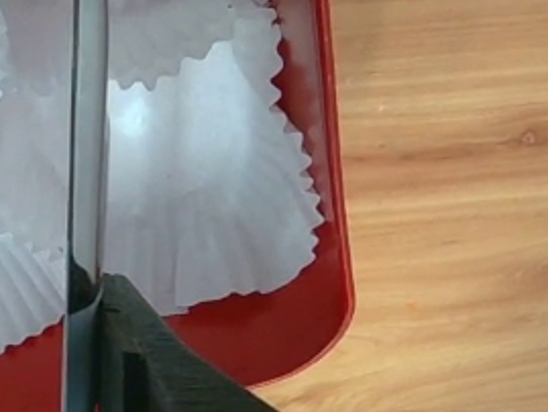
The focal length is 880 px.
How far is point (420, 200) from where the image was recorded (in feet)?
0.844

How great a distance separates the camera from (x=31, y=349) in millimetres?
203

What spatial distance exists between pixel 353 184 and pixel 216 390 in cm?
15.4

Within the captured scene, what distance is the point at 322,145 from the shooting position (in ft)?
0.564

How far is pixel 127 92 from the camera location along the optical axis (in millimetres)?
198

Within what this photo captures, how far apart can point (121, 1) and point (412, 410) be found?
20.4 cm

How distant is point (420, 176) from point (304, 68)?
0.309 ft

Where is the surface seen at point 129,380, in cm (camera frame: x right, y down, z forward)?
(-1.6, 1.9, 9.6)

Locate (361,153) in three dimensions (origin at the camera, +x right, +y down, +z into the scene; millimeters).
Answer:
(21, -14, 240)

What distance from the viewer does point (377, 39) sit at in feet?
0.707

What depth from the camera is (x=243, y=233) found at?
208mm

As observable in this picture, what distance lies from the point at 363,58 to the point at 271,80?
0.151 ft

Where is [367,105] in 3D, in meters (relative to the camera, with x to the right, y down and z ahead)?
(0.022, -0.025, 0.229)

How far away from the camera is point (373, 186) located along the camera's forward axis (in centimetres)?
24.8

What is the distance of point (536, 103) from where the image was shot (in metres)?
0.245

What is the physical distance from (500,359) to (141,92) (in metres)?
0.177

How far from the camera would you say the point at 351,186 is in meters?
0.246
